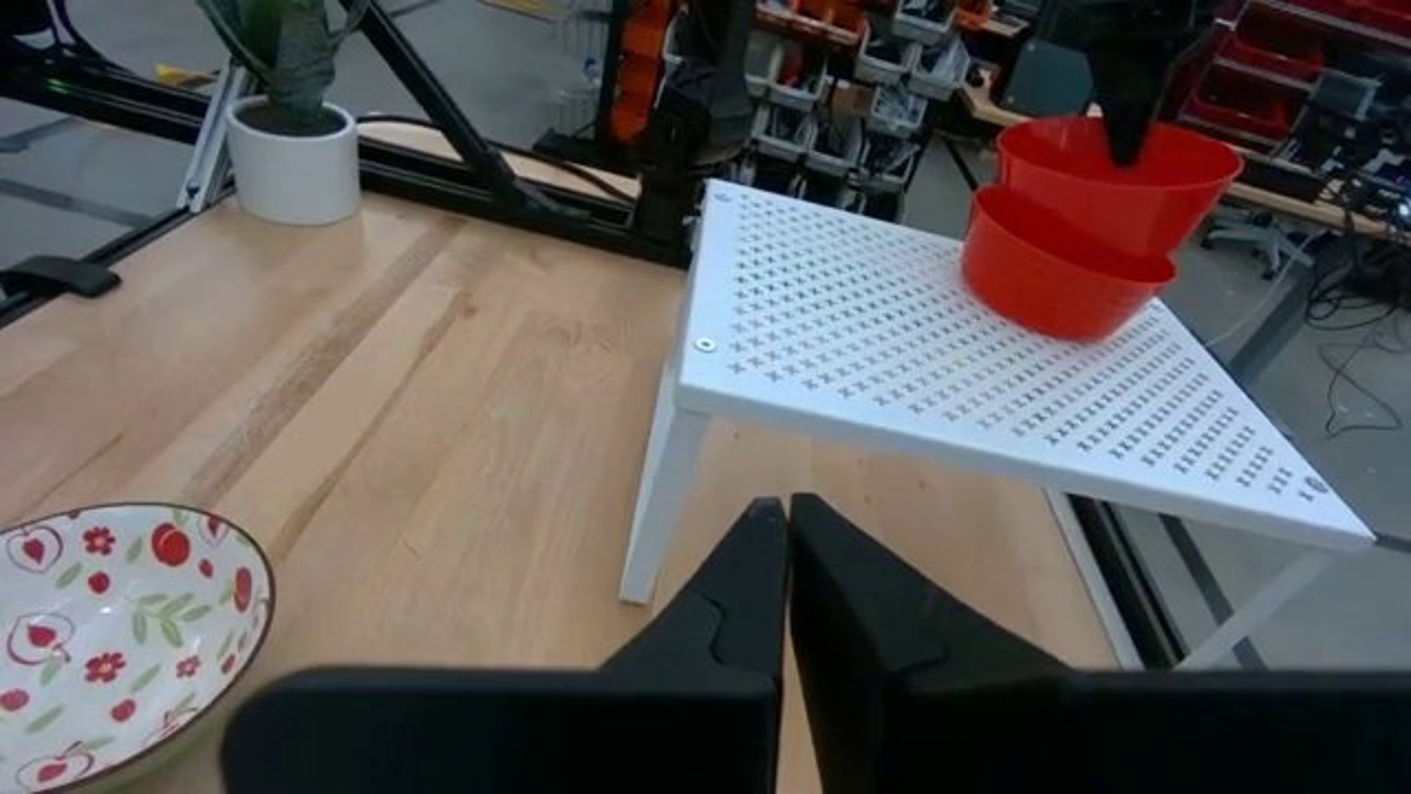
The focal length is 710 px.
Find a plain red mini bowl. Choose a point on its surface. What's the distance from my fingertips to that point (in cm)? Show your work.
Where the fingertips would meet: at (778, 522), depth ≈ 10.9 cm
Plain red mini bowl: at (1065, 285), depth ≈ 37.4 cm
Ahead = object depth - fingertip depth = 37.4 - 10.9 = 26.5 cm
Right of the fingertips ≈ 17.8 cm
Down from the fingertips ≈ -8.0 cm
Distance = sqrt(ahead^2 + right^2 + down^2) = sqrt(26.5^2 + 17.8^2 + (-8.0)^2) = 32.9 cm
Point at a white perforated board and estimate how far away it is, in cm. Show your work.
Pixel: (849, 349)
Opposite edges: (690, 292), (1265, 418)
Apparent size = sqrt((1265 - 690)^2 + (418 - 292)^2) = 589 px
Actual size ≈ 30.9 cm
Distance from the camera = focal length * actual size / apparent size = 710 * 30.9 / 589 = 37.2 cm
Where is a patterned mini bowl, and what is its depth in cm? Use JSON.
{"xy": [135, 581], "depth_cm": 31.1}
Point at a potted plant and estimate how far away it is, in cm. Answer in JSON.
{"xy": [292, 135], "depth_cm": 61.7}
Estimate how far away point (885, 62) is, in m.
2.016
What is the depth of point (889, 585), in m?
0.073
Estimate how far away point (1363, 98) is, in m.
3.141
